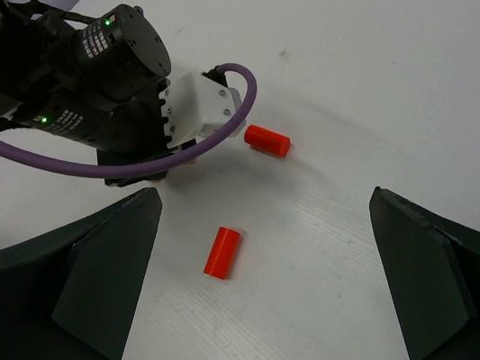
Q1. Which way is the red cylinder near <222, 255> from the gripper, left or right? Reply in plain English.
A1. To line up with the red cylinder near <222, 255>, the gripper must shift left.

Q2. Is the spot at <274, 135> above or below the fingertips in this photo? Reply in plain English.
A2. The spot at <274, 135> appears above the fingertips in the photo.

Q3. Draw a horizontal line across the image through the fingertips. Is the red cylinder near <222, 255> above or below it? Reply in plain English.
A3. The red cylinder near <222, 255> appears below the fingertips in the image.

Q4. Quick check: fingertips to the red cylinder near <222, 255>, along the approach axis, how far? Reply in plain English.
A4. Depth-wise, along the approach, the red cylinder near <222, 255> lies in front of the fingers by 2.8 inches.

